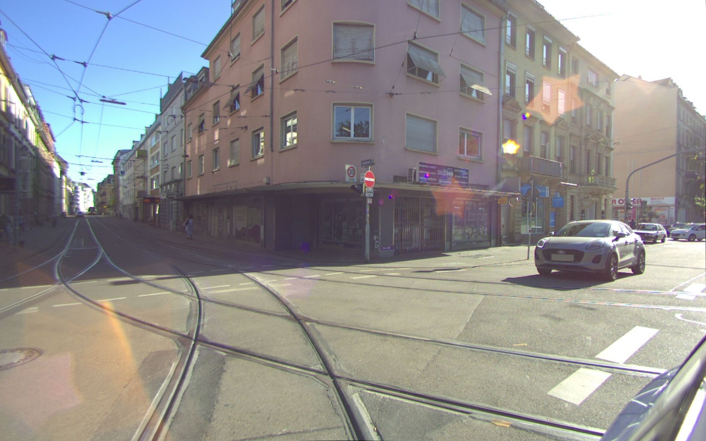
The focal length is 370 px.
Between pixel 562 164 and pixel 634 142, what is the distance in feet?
134

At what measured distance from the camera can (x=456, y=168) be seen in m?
16.1

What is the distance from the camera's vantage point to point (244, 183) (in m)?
21.0

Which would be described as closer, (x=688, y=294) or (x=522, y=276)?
(x=688, y=294)

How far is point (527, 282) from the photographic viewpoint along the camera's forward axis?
8.15 metres

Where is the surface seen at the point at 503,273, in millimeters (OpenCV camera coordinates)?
(4087, 1459, 9580)

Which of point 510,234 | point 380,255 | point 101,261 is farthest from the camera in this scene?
point 510,234

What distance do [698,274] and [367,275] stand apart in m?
8.64

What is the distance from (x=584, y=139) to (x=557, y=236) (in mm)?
23187

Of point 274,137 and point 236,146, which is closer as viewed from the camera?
point 274,137

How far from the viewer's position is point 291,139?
16.5 metres

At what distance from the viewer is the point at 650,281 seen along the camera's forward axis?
8300 millimetres

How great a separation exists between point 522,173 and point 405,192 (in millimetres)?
7858

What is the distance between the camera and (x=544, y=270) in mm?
10311

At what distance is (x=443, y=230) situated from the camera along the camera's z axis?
17951 mm

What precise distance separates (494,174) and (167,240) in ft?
64.6

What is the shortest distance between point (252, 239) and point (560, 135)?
22.3 metres

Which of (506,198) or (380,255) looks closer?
(380,255)

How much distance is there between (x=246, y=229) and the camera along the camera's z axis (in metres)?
20.4

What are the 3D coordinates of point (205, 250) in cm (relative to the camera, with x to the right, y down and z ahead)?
(-611, 142, 1560)

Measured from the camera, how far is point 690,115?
51990mm

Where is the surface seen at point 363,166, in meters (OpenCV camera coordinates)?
(0.63, -1.93, 14.76)

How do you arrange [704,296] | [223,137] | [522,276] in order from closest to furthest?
1. [704,296]
2. [522,276]
3. [223,137]
